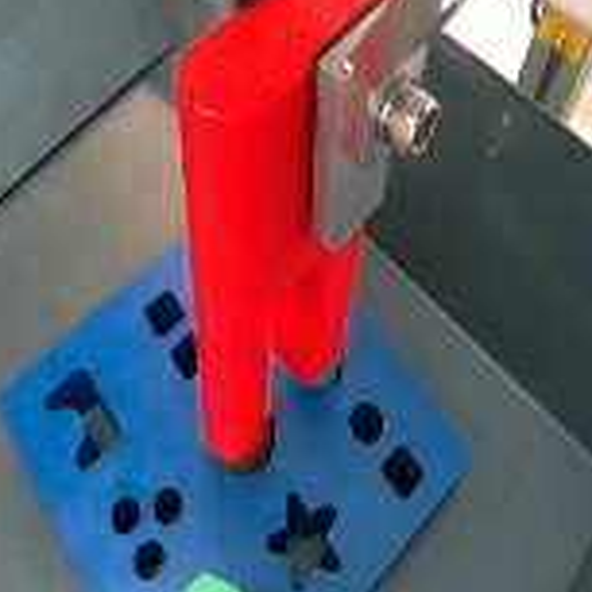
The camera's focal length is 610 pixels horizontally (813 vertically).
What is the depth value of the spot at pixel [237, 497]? Maybe 38.1 cm.
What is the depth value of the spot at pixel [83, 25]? Maybe 54.7 cm.
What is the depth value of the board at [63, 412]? Maybe 39.6 cm.
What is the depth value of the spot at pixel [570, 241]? Maybe 40.9 cm.
